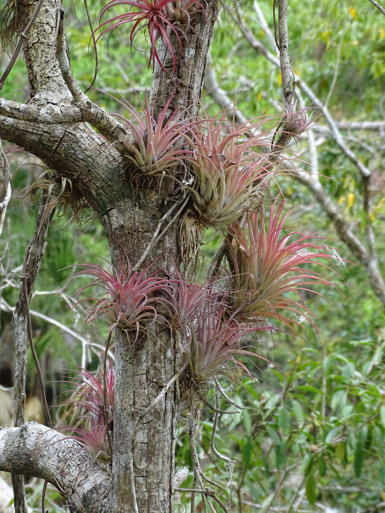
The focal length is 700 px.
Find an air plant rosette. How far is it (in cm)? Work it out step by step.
Location: (223, 176)
Edges: (187, 261), (244, 123)
Span in pixels = sqrt((244 - 187)^2 + (261 - 123)^2) = 149 px
Actual span ≈ 22.1 cm
Distance = focal length * actual span / span in pixels = 700 * 22.1 / 149 = 103.8 cm
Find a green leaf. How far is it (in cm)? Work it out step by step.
Location: (358, 458)
Edges: (357, 477), (360, 440)
Span in pixels = sqrt((360 - 357)^2 + (477 - 440)^2) = 37 px
Actual span ≈ 9.6 cm
Distance = focal length * actual span / span in pixels = 700 * 9.6 / 37 = 181.6 cm
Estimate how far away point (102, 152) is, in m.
1.02
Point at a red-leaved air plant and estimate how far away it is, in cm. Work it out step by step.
Location: (272, 267)
Edges: (271, 204), (275, 318)
Span in pixels = sqrt((275 - 271)^2 + (318 - 204)^2) = 114 px
Actual span ≈ 17.9 cm
Distance = focal length * actual span / span in pixels = 700 * 17.9 / 114 = 109.9 cm
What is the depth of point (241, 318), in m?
1.09
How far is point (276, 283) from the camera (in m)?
1.08
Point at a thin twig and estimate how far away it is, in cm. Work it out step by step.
Location: (105, 392)
Edges: (109, 333), (111, 456)
Span in pixels = sqrt((111 - 109)^2 + (456 - 333)^2) = 123 px
Actual span ≈ 18.6 cm
Distance = focal length * actual span / span in pixels = 700 * 18.6 / 123 = 105.9 cm
